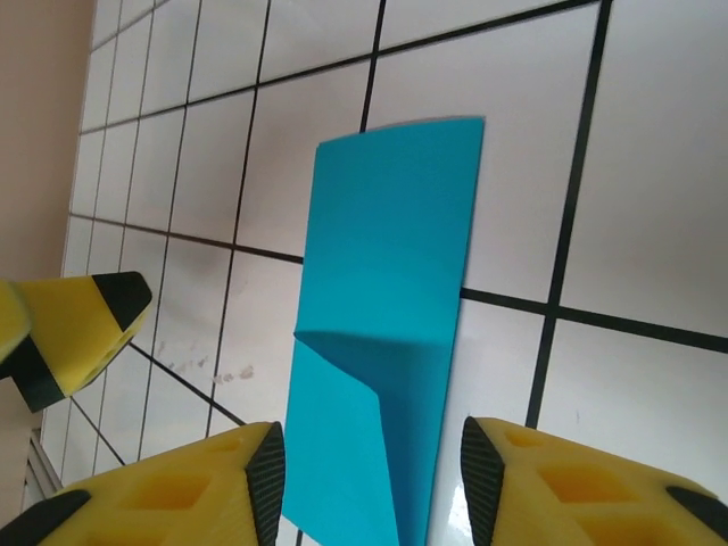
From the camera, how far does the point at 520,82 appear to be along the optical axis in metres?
0.156

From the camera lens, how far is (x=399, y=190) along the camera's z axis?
7.50 inches

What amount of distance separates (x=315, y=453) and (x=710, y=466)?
0.509ft

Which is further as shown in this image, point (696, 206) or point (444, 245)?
point (444, 245)

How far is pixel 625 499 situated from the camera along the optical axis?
0.203ft

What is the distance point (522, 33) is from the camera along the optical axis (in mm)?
157

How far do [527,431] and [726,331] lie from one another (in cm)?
7.2

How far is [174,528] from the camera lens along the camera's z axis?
2.20 inches

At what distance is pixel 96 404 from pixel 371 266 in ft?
1.264

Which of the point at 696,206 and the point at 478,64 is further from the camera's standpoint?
the point at 478,64

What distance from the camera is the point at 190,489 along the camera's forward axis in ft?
0.238

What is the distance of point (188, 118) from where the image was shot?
34.1 cm

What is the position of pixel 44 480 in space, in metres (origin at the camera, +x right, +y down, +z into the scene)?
(-0.393, 0.250, 0.548)

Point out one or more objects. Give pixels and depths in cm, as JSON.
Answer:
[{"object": "teal paper", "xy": [393, 250], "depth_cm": 19.1}, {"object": "white gridded table", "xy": [648, 148], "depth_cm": 12.8}]

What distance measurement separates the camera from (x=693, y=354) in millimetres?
117

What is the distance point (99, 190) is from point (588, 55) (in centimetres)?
49.5

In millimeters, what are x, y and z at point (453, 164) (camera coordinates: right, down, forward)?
(35, -44, 173)
